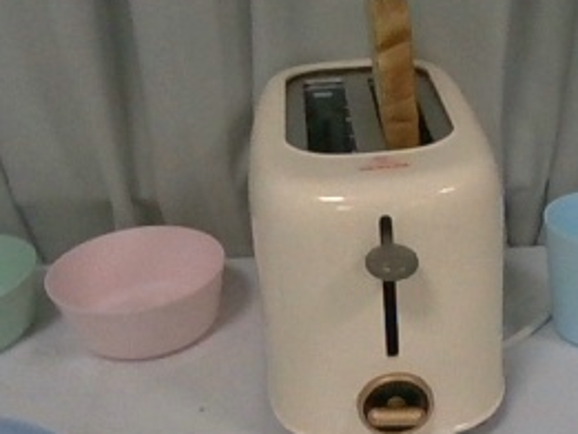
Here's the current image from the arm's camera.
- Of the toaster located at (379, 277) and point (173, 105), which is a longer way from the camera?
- Point (173, 105)
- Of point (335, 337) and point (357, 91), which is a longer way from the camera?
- Point (357, 91)
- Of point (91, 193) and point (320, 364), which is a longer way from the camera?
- Point (91, 193)
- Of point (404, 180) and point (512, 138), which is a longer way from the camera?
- Point (512, 138)
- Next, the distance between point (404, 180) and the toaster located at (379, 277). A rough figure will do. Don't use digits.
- Five centimetres
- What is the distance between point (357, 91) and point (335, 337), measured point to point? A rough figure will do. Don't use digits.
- Seventeen centimetres
